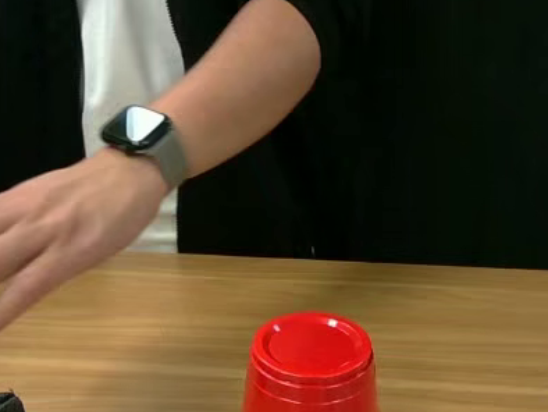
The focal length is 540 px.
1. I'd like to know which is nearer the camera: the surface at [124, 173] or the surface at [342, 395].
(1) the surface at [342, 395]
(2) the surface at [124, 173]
(1)
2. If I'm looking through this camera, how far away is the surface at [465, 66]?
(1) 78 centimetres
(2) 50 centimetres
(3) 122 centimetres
(1)
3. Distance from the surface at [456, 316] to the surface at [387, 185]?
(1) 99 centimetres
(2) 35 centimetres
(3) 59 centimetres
(2)
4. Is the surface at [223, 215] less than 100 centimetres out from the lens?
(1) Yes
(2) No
(1)
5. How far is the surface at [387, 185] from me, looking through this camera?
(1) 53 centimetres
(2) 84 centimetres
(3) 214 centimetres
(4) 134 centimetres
(2)
